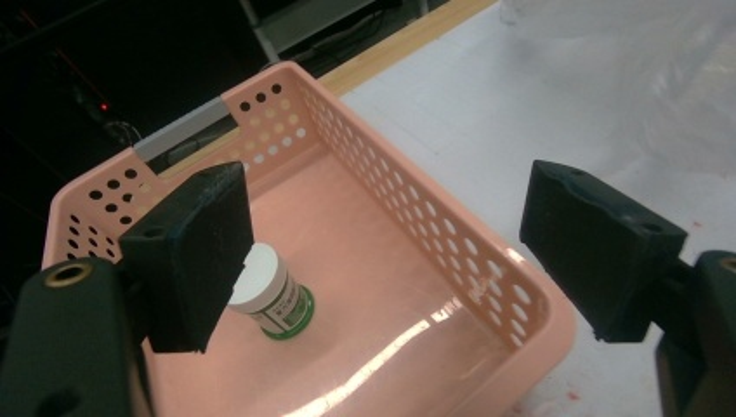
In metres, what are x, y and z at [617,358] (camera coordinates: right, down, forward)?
(0.122, 0.073, 0.184)

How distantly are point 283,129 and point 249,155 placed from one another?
0.125ft

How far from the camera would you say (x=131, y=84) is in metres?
1.605

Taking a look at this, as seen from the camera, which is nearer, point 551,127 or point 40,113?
point 551,127

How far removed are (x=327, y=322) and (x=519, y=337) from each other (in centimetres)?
11.7

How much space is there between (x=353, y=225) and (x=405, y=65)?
21.8cm

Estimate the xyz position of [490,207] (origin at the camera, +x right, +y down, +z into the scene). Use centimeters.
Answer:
(8.5, -0.1, 26.2)

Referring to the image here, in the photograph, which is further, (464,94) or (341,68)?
(341,68)

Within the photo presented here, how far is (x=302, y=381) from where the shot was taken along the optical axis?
0.725 ft

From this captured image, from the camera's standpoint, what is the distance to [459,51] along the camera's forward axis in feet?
1.304

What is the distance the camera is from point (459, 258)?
0.625ft

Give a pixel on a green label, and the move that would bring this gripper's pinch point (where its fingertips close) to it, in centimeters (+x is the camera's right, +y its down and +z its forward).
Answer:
(269, 291), offset (-5.8, 4.9, 9.6)

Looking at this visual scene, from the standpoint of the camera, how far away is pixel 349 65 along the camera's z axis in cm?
48.7

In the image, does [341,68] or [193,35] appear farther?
[193,35]

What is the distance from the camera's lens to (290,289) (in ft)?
0.733

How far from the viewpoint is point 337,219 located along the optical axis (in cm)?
29.4

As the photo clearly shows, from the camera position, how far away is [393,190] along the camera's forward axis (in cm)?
23.0

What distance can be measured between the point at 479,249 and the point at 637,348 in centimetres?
10.2
